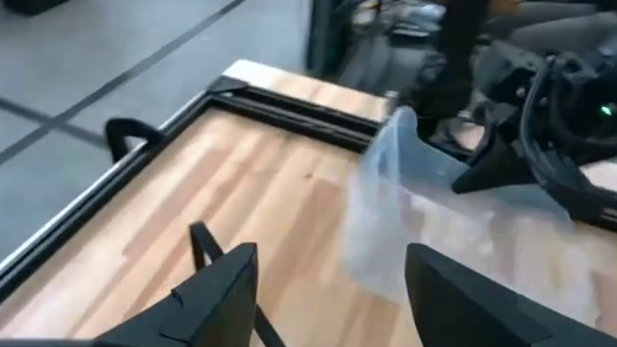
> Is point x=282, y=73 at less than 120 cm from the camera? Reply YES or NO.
YES
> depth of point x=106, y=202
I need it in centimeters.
Maybe 53.3 cm.
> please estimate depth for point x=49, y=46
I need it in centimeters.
Point x=49, y=46 sits about 262.9 cm away.
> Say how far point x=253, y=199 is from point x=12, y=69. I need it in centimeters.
Somewhere around 259.9 cm.
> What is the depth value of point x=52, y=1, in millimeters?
Its depth is about 2969 mm.
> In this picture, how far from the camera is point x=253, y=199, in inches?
It's 22.2 in away.
